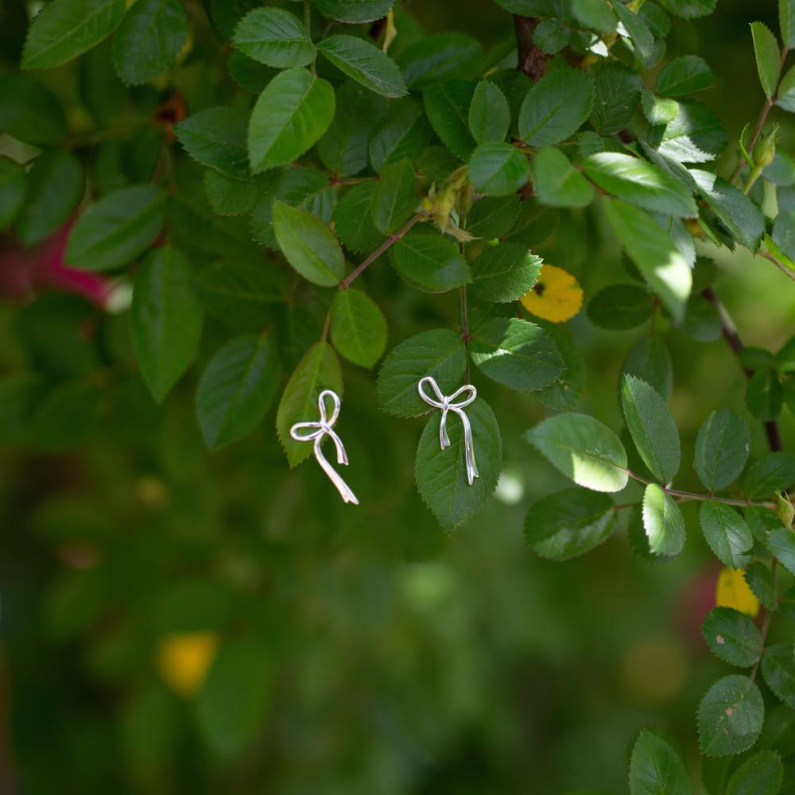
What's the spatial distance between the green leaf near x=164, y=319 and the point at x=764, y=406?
183mm
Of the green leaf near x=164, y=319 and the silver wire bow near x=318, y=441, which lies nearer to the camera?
The silver wire bow
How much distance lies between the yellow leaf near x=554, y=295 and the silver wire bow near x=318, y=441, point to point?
84mm
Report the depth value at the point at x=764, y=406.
369mm
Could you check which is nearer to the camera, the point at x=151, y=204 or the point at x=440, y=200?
The point at x=440, y=200
